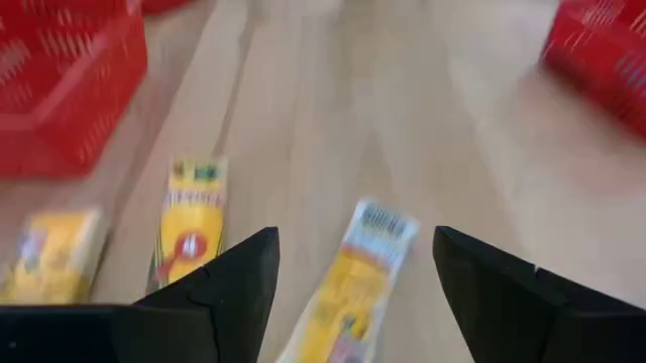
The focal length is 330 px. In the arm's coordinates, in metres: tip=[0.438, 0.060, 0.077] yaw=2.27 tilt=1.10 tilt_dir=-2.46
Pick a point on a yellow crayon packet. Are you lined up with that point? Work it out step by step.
Yellow crayon packet: pixel (52, 272)
Going straight down, the gripper lands at: (344, 301)
Gap right in the image ≈ -0.130 m
Gap up in the image ≈ 0.009 m
Image right, in the arm's axes = (cos(yaw), sin(yaw)) = (cos(2.27), sin(2.27)) = (-0.644, 0.765)
Image up, in the arm's axes = (-sin(yaw), cos(yaw)) = (-0.765, -0.644)
Move = gap right × image right + gap up × image up = -0.130 × (-0.644, 0.765) + 0.009 × (-0.765, -0.644) = (0.077, -0.105) m
Target = tip + move = (0.438, 0.060) + (0.077, -0.105) = (0.515, -0.045) m
Distance to move = √(0.077² + (-0.105)²) = 0.130 m
Lined up (within 0.02 m)? 0.130 ≥ 0.02, so no
